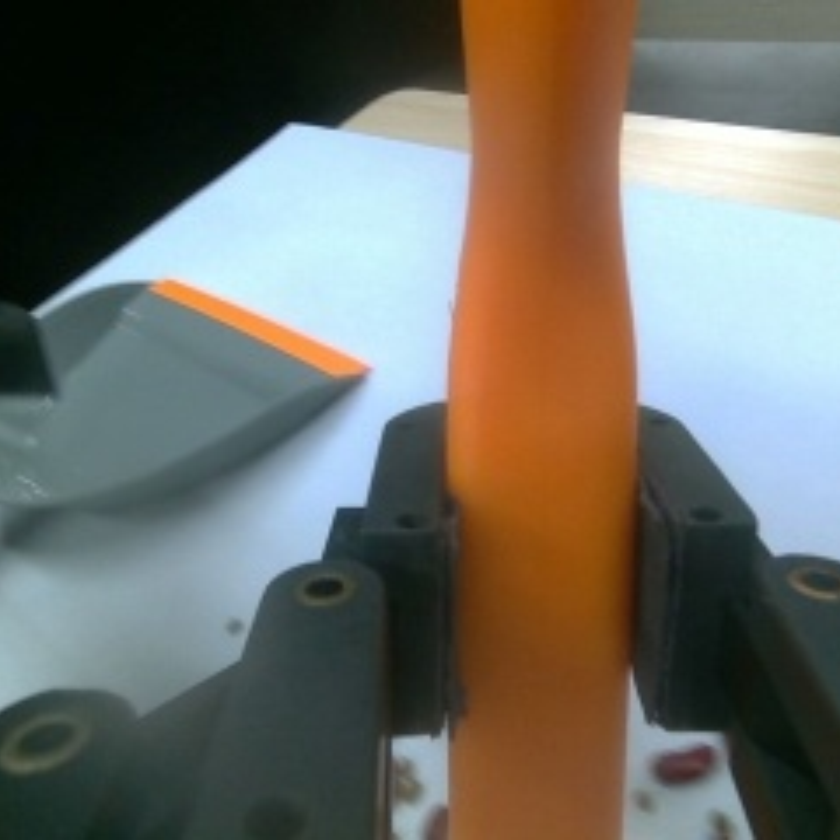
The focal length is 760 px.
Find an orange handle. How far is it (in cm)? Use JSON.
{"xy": [544, 404], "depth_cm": 8.0}
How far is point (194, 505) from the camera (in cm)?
31.5
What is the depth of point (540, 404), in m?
0.08
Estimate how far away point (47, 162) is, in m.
0.79
